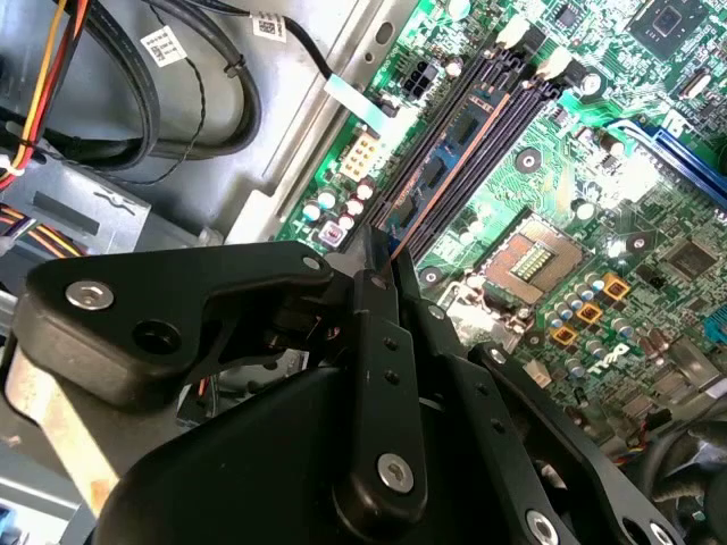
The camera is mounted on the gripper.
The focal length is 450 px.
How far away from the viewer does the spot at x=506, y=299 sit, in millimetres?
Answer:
244
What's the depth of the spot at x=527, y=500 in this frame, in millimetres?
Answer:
68
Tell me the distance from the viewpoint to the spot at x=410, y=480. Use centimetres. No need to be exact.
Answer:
6
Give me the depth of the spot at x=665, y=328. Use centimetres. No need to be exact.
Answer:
25
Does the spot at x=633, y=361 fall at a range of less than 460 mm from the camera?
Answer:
yes
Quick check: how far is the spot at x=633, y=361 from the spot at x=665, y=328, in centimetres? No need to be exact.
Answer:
3
